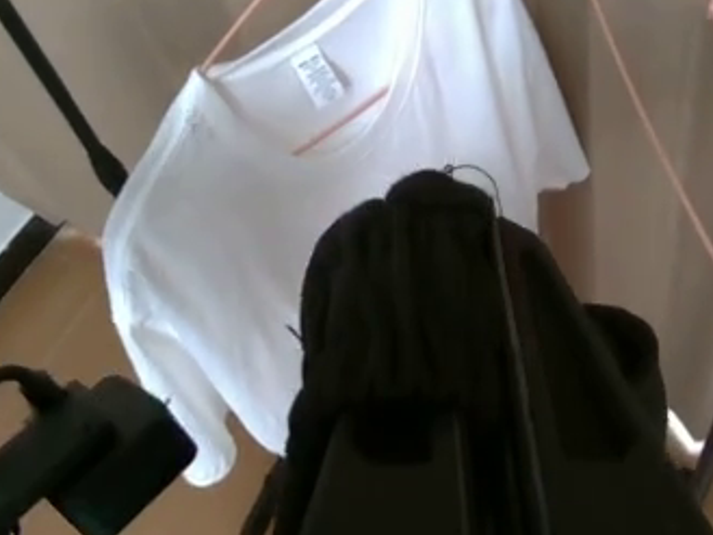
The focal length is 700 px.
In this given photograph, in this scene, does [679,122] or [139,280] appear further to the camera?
[679,122]

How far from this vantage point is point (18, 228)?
198.4cm

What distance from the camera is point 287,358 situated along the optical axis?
67.5 centimetres

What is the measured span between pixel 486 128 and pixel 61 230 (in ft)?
5.704

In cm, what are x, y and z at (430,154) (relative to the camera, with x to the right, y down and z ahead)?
(7.3, -10.9, 68.2)

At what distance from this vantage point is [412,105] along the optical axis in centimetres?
63.0

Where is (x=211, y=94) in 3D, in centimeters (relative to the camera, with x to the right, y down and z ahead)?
(-10.0, -12.2, 50.7)

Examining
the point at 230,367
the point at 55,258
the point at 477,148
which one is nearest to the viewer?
the point at 230,367

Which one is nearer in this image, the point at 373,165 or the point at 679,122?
the point at 373,165

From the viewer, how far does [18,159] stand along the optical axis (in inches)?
65.52

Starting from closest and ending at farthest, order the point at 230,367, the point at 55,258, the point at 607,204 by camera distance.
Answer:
the point at 230,367, the point at 607,204, the point at 55,258

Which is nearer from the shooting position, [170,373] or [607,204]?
[170,373]

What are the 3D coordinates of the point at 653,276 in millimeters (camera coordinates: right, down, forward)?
(441, 13, 1011)

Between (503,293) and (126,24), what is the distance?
41.35 inches

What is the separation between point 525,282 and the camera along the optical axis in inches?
3.84

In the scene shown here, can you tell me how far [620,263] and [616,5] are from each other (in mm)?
429

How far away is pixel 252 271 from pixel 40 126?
1.066m

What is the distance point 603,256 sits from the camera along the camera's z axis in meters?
0.987

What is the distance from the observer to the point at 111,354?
181.5 centimetres

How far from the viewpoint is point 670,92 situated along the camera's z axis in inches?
29.23

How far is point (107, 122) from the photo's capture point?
1.287 m

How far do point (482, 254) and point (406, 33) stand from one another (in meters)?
0.525

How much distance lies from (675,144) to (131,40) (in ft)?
2.511
